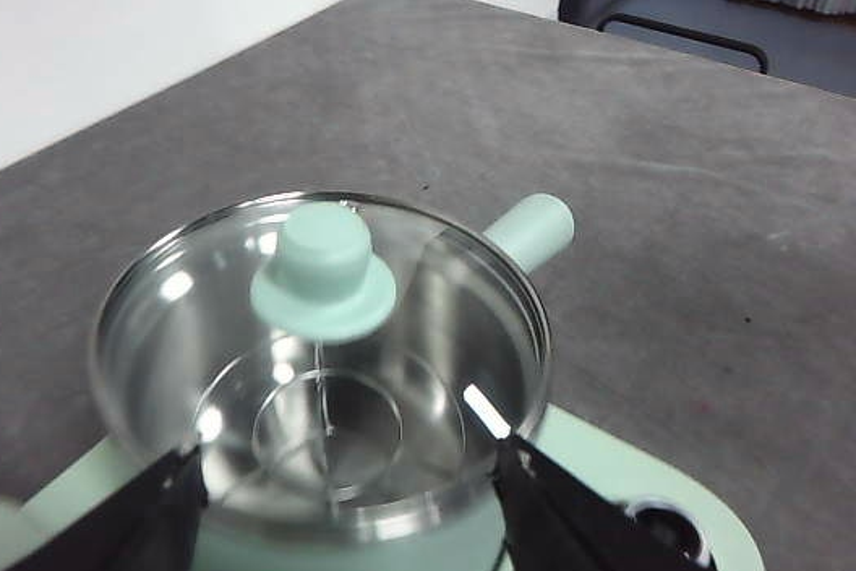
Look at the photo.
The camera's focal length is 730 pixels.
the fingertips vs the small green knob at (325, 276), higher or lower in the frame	lower
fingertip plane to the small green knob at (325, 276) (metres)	0.109
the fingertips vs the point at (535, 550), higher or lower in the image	higher
